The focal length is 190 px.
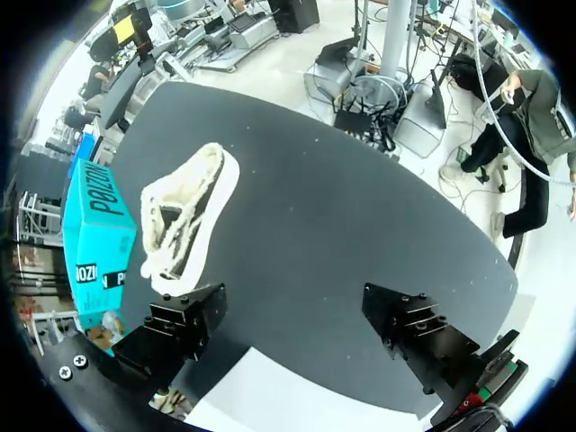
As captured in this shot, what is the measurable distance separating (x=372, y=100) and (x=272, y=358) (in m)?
1.195

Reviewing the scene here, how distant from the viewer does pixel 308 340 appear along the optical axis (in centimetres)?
23.5

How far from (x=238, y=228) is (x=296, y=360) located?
0.224m

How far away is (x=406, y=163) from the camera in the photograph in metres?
0.849

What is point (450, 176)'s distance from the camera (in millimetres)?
846

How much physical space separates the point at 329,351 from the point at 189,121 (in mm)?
520

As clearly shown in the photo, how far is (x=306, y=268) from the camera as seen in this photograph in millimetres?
250

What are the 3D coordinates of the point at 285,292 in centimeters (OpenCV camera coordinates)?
(-1.1, 9.7, 25.1)

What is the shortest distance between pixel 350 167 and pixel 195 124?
13.01 inches

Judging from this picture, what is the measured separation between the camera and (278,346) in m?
0.243

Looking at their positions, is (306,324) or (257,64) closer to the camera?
(306,324)

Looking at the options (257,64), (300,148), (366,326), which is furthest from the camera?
(257,64)

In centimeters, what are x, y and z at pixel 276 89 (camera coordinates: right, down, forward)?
(-12.6, -98.1, 116.1)

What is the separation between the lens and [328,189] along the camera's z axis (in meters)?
0.257

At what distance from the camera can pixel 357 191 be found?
24.8 centimetres

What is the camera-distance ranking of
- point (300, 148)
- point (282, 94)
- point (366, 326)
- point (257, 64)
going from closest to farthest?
1. point (366, 326)
2. point (300, 148)
3. point (282, 94)
4. point (257, 64)

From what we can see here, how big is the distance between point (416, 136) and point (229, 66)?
5.438ft

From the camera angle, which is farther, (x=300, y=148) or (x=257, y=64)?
(x=257, y=64)

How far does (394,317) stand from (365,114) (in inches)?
42.53

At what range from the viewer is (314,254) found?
9.84 inches

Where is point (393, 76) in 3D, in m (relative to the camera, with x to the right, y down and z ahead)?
(0.496, -0.724, 0.636)

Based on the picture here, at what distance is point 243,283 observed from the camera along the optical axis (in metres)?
0.266
